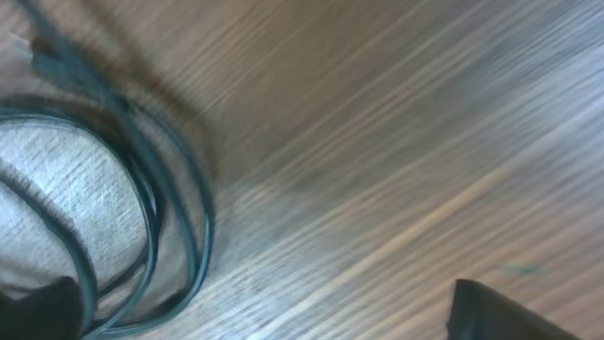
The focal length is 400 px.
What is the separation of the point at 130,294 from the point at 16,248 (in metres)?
0.04

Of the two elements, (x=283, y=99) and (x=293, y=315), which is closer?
(x=283, y=99)

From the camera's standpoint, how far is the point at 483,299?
0.285ft

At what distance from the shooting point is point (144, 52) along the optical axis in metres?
0.11

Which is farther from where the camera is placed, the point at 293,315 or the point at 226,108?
the point at 293,315

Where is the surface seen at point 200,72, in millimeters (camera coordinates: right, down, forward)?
(-30, -28, 114)

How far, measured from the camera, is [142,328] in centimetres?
14.9

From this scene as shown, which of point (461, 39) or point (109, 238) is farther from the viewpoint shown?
point (109, 238)

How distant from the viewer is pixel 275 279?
141 millimetres

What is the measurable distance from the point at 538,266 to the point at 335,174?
7.6 centimetres

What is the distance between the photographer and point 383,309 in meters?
0.15

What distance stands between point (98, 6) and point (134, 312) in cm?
10.6

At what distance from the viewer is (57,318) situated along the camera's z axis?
0.08m

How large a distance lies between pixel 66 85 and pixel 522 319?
0.13m

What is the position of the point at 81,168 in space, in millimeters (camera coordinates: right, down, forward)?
(-71, -1, 125)

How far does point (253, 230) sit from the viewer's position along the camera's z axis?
13.4cm

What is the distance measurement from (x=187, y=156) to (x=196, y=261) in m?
0.04

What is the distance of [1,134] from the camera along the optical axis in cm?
12.0

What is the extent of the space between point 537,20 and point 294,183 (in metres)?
0.08

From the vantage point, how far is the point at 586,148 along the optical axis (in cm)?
12.4

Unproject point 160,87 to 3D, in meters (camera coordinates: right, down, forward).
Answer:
(-0.042, -0.024, 0.115)
